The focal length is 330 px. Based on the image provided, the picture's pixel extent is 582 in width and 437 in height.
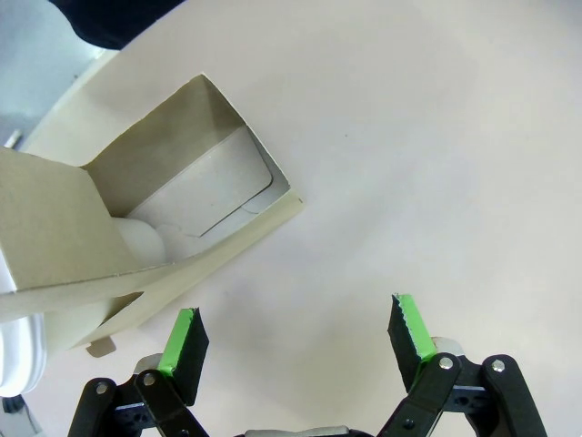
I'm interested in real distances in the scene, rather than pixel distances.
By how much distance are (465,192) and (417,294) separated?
0.086 metres

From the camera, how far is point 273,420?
9.24 inches

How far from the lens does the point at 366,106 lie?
0.800 feet

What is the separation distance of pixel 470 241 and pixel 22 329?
276mm

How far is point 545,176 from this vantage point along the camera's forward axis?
0.216 m

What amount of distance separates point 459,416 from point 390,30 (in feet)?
1.092

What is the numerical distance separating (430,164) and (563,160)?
13.4 cm

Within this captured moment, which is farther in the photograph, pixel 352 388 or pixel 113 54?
pixel 113 54

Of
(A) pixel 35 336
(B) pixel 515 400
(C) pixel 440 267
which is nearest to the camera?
(B) pixel 515 400

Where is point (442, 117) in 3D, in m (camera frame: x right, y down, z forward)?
(0.120, -0.084, 0.234)

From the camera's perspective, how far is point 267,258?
24.6cm

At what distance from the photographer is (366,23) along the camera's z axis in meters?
0.250

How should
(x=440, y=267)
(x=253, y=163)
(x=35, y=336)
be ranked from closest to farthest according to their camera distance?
(x=35, y=336) < (x=440, y=267) < (x=253, y=163)

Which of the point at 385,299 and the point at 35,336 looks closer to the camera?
the point at 35,336

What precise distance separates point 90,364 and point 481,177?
391mm

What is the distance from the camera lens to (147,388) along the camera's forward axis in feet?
0.274

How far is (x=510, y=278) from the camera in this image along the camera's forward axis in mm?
216

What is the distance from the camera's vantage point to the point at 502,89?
227mm

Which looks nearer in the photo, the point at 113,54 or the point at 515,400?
the point at 515,400

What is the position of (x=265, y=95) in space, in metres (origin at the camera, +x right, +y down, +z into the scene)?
(-0.021, -0.105, 0.257)

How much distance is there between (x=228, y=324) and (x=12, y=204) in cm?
18.5

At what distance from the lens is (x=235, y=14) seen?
0.885 ft

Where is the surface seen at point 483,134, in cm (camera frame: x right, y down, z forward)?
(15.5, -7.2, 22.8)
